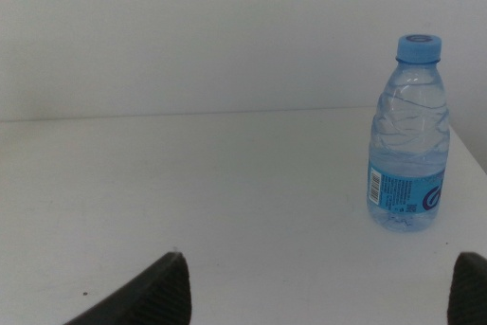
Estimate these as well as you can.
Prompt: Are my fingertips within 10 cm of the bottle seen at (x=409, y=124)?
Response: nope

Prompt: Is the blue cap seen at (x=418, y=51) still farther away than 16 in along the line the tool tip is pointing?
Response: nope

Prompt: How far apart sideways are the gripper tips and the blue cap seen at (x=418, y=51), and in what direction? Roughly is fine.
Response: right by 0.08 m

